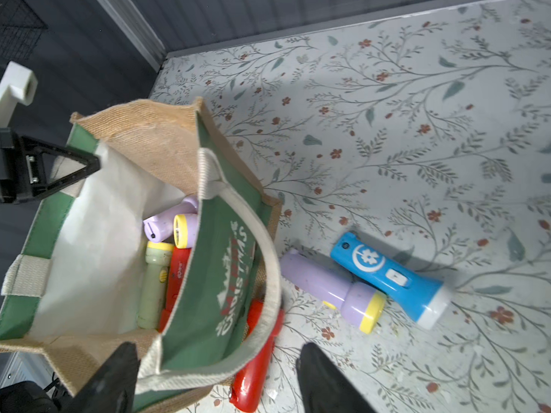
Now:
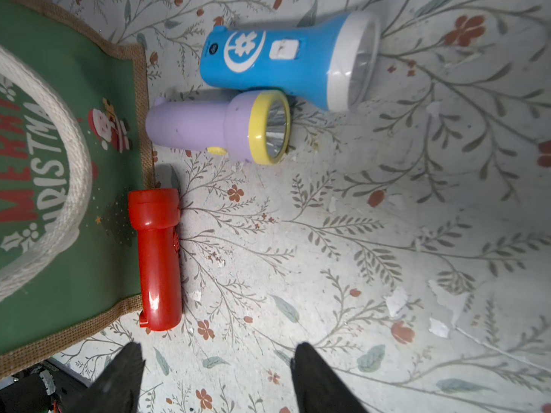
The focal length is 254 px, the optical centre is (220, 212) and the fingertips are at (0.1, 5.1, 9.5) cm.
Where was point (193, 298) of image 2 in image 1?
[268, 395]
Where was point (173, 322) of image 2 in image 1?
[252, 408]
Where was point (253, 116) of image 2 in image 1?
[370, 305]
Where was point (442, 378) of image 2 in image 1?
out of view
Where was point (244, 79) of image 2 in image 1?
[362, 274]
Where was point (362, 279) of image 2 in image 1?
out of view
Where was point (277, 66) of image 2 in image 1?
[389, 283]
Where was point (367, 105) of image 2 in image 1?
[436, 324]
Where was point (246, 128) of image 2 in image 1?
[363, 309]
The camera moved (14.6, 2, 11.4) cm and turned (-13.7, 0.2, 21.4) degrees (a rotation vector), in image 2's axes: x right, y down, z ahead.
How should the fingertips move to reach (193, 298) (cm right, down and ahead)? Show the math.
Match in image 1: (268, 395)
Lens distortion: small
Without the rotation = (268, 395) rotated by (13.7, -0.2, -21.4) degrees = (307, 291)
Disparity in x = 307 - 193 = 114 px
Pixels from centre = 307 - 220 = 87 px
Depth = (focal length × move right - pixels from centre × move ahead) / disparity = (254 × 14.6 - 87 × 11.4) / 114 = (3708.4 - 991.8) / 114 = 2716.6 / 114 = 23.8 cm
Right of the camera ≈ -2.6 cm
Down from the camera ≈ 7.6 cm
From the fingertips = (right, down, depth) - fingertips = (-2.6, 7.6, 23.8) - (0.1, 5.1, 9.5) = (-2.7, 2.5, 14.3) cm
If I closed now, would that point be between the fingertips? no
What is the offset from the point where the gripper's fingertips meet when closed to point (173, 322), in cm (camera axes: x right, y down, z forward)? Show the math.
Match in image 1: (252, 408)
Lens distortion: small
Without the rotation = (252, 408) rotated by (13.7, -0.2, -21.4) degrees = (297, 305)
Disparity in x = 297 - 173 = 124 px
Pixels from centre = 297 - 220 = 77 px
Depth = (focal length × move right - pixels from centre × move ahead) / disparity = (254 × 14.6 - 77 × 11.4) / 124 = (3708.4 - 877.8) / 124 = 2830.6 / 124 = 22.8 cm
Right of the camera ≈ -4.2 cm
Down from the camera ≈ 9.2 cm
From the fingertips = (right, down, depth) - fingertips = (-4.2, 9.2, 22.8) - (0.1, 5.1, 9.5) = (-4.3, 4.1, 13.3) cm
If I closed now, would that point be between the fingertips? no
